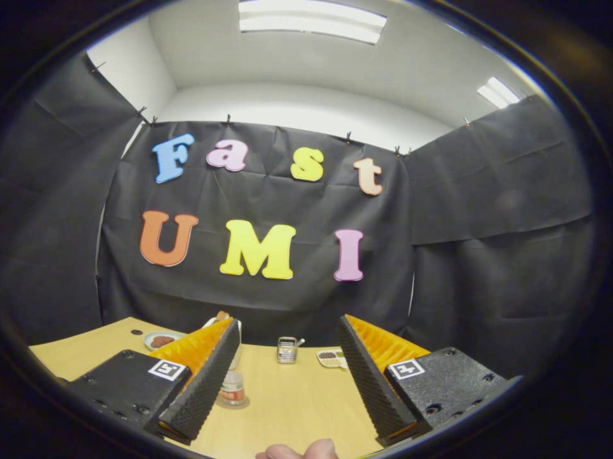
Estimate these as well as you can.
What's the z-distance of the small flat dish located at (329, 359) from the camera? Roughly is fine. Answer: 27in
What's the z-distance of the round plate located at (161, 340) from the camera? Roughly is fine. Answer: 23in
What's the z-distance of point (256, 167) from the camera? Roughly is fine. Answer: 44in
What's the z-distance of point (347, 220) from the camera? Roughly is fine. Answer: 44in
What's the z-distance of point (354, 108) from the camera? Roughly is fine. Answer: 63in
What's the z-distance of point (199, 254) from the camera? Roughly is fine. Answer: 36in
